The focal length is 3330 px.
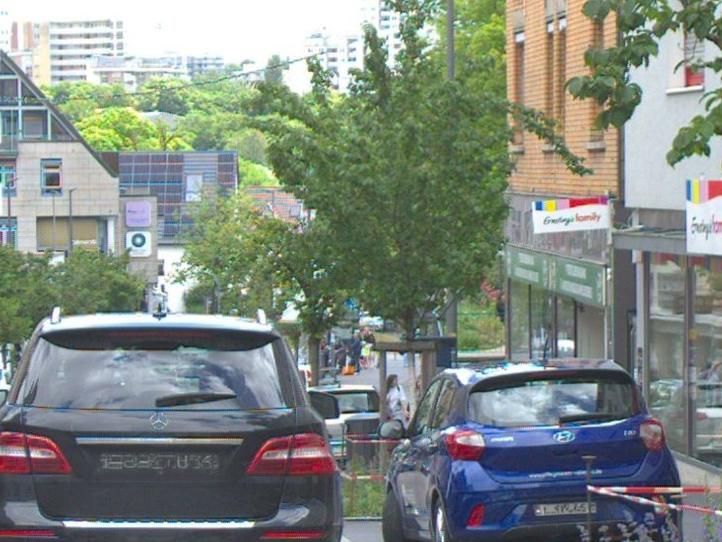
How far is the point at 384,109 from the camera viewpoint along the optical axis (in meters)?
36.7

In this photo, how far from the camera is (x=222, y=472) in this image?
53.6 feet

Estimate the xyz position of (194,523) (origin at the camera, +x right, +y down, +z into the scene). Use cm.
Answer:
(-82, 123, 1627)

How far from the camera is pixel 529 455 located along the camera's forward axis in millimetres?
22758

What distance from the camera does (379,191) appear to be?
118 ft

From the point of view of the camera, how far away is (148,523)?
53.2 feet

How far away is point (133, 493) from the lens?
16.3 metres

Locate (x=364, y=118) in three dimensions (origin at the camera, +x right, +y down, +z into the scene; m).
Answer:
(0.04, -1.61, 35.64)

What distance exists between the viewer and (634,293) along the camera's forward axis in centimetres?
4654

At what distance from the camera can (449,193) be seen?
34.6 m

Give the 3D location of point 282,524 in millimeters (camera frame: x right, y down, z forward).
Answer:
(-382, 1237, 16334)

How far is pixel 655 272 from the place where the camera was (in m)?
46.0
